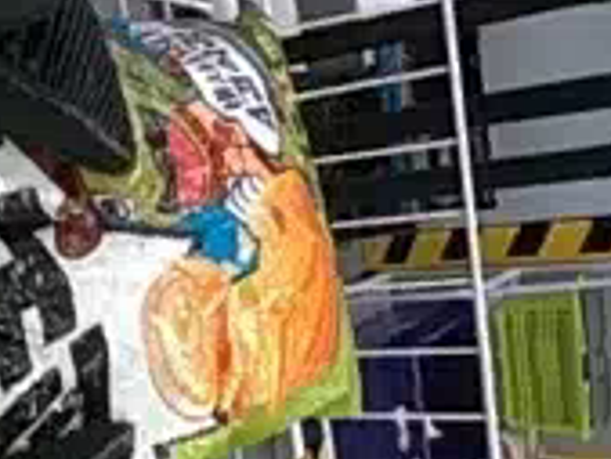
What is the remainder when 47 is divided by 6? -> The remainder is 5, because 6 times 7 is 42.
Which of the spot at pixel (576, 204) and the spot at pixel (540, 355) is at the greater distance from the camera? -> the spot at pixel (576, 204)
What is the depth value of the green snack bag at (247, 301)? -> 22.8cm
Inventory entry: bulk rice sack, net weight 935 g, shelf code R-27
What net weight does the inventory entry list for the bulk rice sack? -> The entry lists a net weight of 935 g.
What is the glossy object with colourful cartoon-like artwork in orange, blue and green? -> It looks like a printed plastic packet, such as a snack bag.
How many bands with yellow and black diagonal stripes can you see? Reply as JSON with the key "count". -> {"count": 1}
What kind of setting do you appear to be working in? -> You appear to be in an indoor workspace or storage area with white wire racking in the background.
